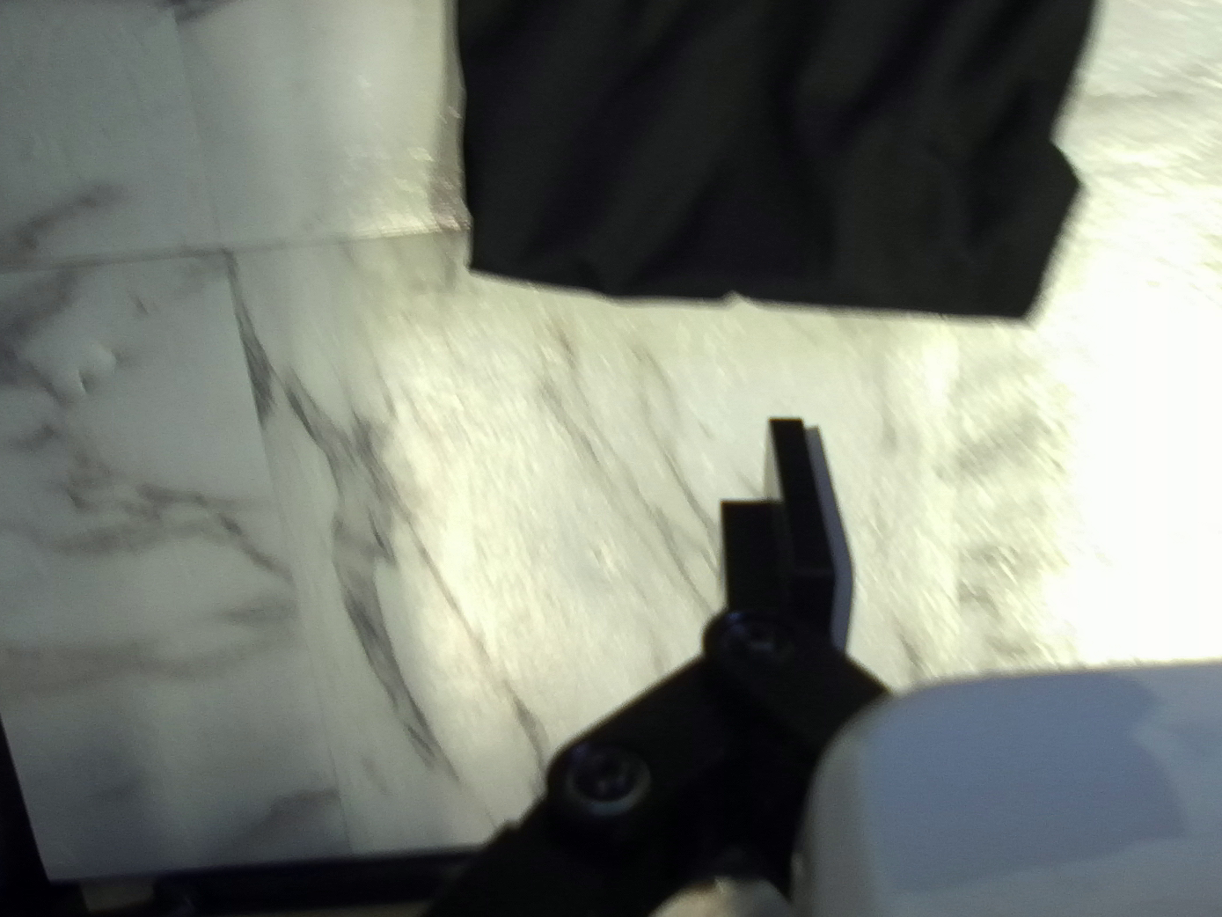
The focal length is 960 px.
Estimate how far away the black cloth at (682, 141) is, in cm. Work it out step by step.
True span ≈ 22.5 cm
Opposite edges: (464, 141), (1050, 141)
Apparent span = 1050 − 464 = 586 px
Depth = focal length × true span / apparent span = 960 × 22.5 / 586 = 36.9 cm
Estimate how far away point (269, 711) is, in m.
0.47
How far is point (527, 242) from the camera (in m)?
0.37
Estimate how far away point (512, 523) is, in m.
0.44
